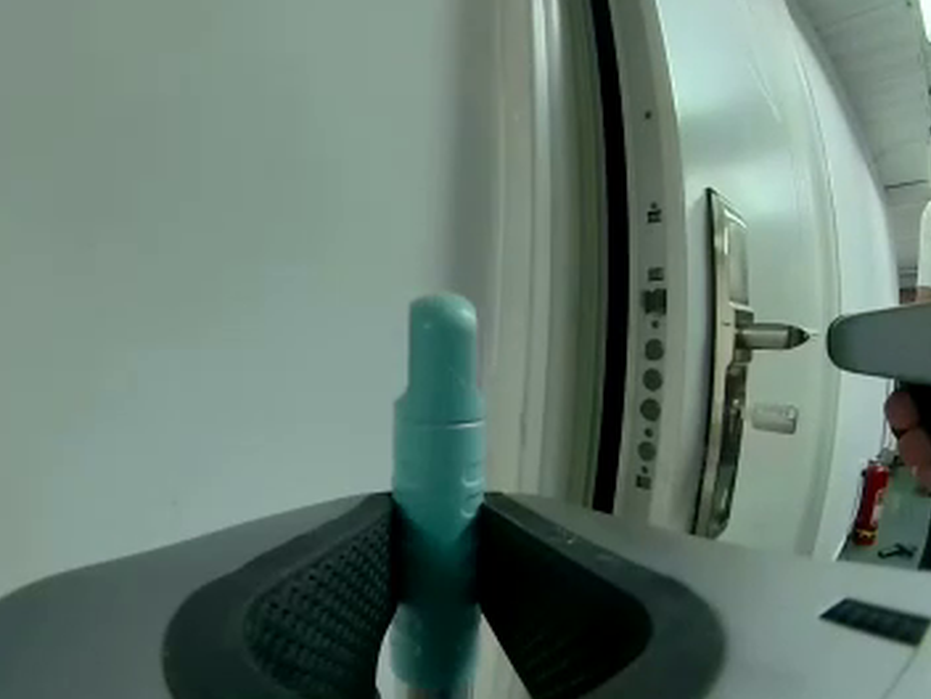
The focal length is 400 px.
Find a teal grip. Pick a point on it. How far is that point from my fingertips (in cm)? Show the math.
Where the fingertips would meet: pixel (461, 486), depth ≈ 11.0 cm
Teal grip: pixel (443, 414), depth ≈ 10.0 cm
Ahead = object depth − fingertip depth = 10.0 − 11.0 = -1.0 cm
Right of the fingertips ≈ -0.6 cm
Down from the fingertips ≈ -2.5 cm
Total distance = √(ahead² + right² + down²) = √((-1.0)² + (-0.6)² + (-2.5)²) = 2.8 cm
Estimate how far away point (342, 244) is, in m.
0.241
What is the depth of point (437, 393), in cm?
10.0
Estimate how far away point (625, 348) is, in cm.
35.3
